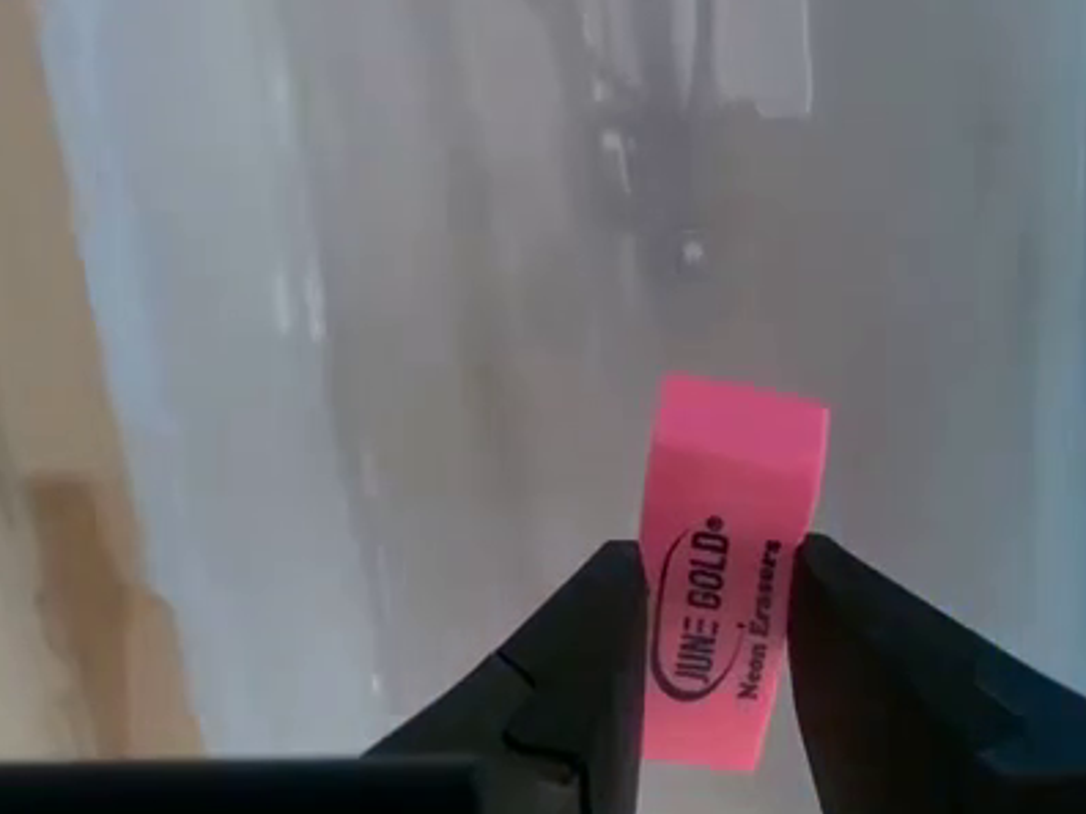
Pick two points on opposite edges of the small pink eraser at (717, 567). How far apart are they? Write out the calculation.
Physical size: about 4.5 cm
Endpoints: (683, 762), (749, 387)
Size in the image = sqrt((749 - 683)^2 + (762 - 387)^2) = 381 px
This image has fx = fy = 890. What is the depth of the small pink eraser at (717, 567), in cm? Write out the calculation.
Distance from the camera = focal length * physical size / size in the image = 890 * 4.5 / 381 = 10.5 cm
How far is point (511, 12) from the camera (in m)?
0.127
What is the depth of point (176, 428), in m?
0.145
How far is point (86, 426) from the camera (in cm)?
14.6
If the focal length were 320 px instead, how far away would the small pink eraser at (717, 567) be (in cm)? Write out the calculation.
Distance from the camera = focal length * physical size / size in the image = 320 * 4.5 / 381 = 3.8 cm
